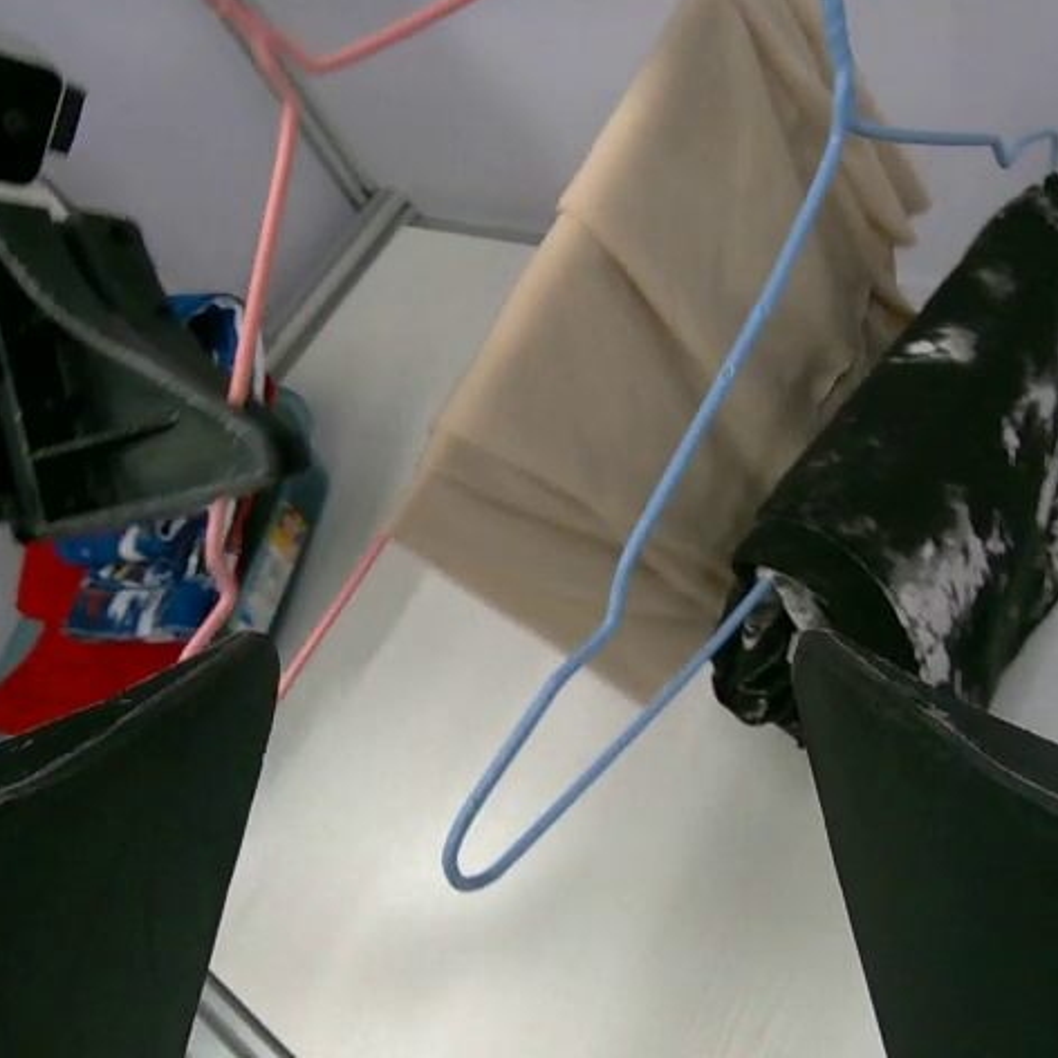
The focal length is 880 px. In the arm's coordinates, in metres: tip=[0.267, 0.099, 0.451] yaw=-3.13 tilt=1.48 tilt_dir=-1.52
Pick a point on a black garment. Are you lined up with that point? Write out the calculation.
Black garment: at (949, 496)
Going straight down, the gripper lands at: (805, 981)
Offset right in the picture ≈ 0.095 m
Offset up in the picture ≈ 0.112 m
Picture right, in the arm's axes = (cos(yaw), sin(yaw)) = (cos(-3.13), sin(-3.13)) = (-1.000, -0.012)
Picture up, in the arm's axes = (-sin(yaw), cos(yaw)) = (0.012, -1.000)
Move = offset right × picture right + offset up × picture up = 0.095 × (-1.000, -0.012) + 0.112 × (0.012, -1.000) = (-0.094, -0.113) m
Target = tip + move = (0.267, 0.099) + (-0.094, -0.113) = (0.173, -0.014) m
Distance to move = √((-0.094)² + (-0.113)²) = 0.147 m
Lined up (within 0.02 m)? 0.147 ≥ 0.02, so no
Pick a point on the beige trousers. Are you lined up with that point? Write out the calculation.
Beige trousers: at (671, 366)
Going straight down, the gripper lands at: (805, 981)
Offset right in the picture ≈ 0.007 m (measured parallel to the ground, though from here the point appears left of the landing spot)
Offset up in the picture ≈ 0.186 m
Picture right, in the arm's axes = (cos(yaw), sin(yaw)) = (cos(-3.13), sin(-3.13)) = (-1.000, -0.012)
Picture up, in the arm's axes = (-sin(yaw), cos(yaw)) = (0.012, -1.000)
Move = offset right × picture right + offset up × picture up = 0.007 × (-1.000, -0.012) + 0.186 × (0.012, -1.000) = (-0.005, -0.186) m
Target = tip + move = (0.267, 0.099) + (-0.005, -0.186) = (0.262, -0.087) m
Distance to move = √((-0.005)² + (-0.186)²) = 0.186 m
Lined up (within 0.02 m)? 0.186 ≥ 0.02, so no
